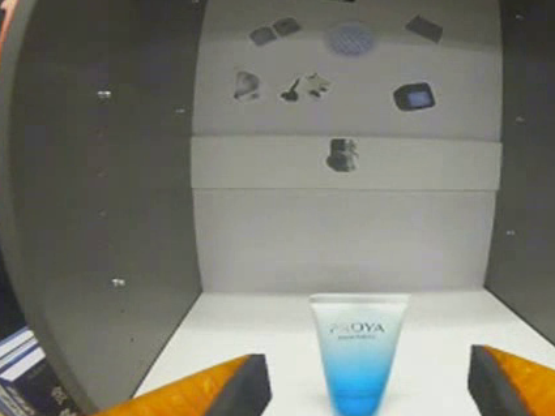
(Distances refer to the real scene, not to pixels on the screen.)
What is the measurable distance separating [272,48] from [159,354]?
1.360 feet

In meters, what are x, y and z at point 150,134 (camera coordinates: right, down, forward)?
(-0.121, -0.077, 0.384)

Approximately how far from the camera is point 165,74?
1.313 feet

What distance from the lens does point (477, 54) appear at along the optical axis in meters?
0.471

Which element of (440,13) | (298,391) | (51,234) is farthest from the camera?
(440,13)

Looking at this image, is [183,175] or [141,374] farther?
[183,175]

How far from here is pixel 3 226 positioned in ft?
0.638

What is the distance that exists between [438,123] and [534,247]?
0.696ft

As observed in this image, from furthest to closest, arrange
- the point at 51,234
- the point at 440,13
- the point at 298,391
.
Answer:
1. the point at 440,13
2. the point at 298,391
3. the point at 51,234

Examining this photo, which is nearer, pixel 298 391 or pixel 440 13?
pixel 298 391

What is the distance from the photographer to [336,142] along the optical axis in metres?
0.507

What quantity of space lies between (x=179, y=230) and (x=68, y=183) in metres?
0.230

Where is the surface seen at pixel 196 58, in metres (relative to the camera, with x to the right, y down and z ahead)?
(-0.106, -0.208, 0.490)

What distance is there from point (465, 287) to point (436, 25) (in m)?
0.404

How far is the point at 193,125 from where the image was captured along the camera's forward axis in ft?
1.698

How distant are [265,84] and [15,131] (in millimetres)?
361

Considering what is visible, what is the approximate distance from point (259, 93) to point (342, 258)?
259 millimetres

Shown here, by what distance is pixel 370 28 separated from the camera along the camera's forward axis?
19.01 inches

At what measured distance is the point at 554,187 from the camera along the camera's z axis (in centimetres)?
34.8

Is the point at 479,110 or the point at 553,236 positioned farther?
the point at 479,110

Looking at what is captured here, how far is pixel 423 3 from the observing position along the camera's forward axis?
1.540 feet

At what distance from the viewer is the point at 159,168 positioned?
0.413 meters

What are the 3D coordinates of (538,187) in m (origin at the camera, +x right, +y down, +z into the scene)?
(0.265, -0.026, 0.379)
